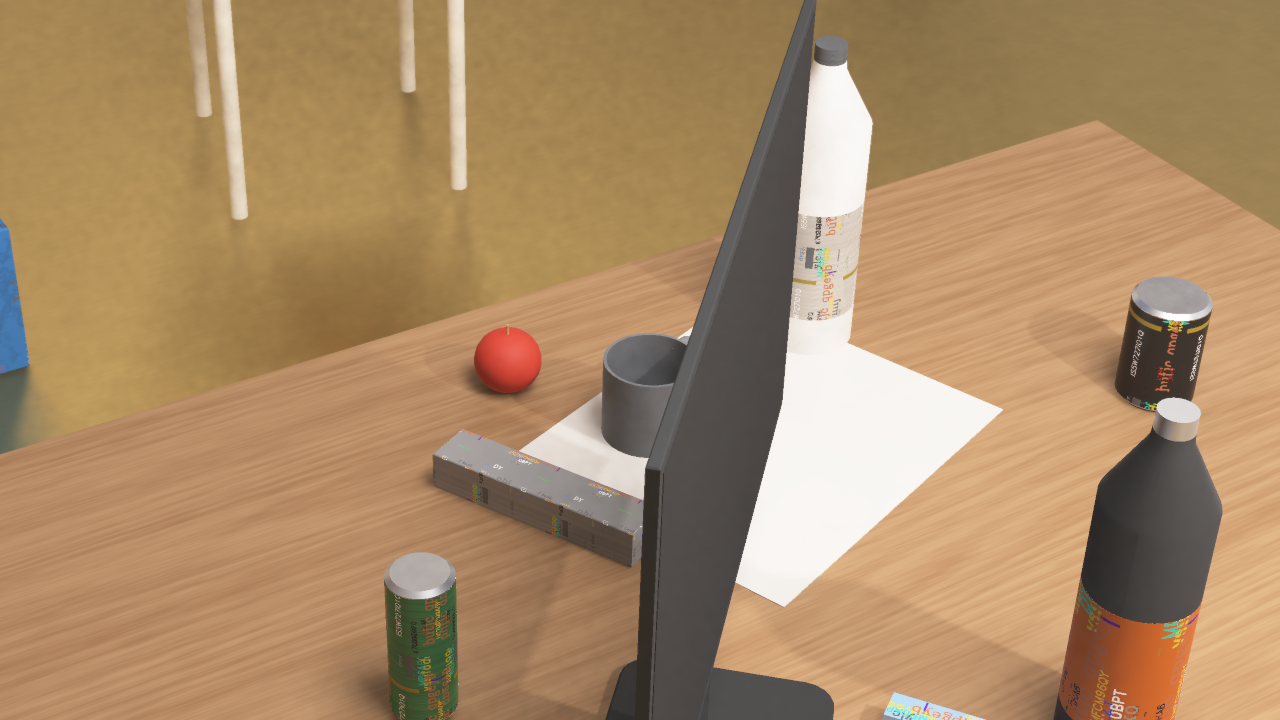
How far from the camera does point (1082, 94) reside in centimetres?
408.3

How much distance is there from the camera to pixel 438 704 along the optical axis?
5.343ft

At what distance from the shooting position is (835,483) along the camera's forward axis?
1908 millimetres

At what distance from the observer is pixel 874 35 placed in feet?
14.005

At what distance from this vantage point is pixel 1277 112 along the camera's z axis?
4.047 metres

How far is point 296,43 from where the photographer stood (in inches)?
163.67

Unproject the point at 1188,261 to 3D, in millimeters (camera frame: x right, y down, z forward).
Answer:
(575, -103, 2247)

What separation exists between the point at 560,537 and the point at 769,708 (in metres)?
0.270

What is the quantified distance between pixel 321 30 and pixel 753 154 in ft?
9.772

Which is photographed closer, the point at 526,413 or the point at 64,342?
the point at 526,413

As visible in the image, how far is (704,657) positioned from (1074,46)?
3059 mm

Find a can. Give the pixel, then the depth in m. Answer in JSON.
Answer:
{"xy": [421, 637], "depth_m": 1.586}

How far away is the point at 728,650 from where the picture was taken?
172.3 cm

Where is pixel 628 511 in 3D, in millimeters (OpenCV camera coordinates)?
(-10, 128, 1807)

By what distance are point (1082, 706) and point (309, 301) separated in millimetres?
2024

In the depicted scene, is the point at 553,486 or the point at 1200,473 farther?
the point at 553,486

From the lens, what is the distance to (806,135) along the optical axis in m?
1.949

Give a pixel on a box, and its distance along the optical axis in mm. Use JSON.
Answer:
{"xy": [541, 496], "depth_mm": 1821}

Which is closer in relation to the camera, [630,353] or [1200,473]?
[1200,473]
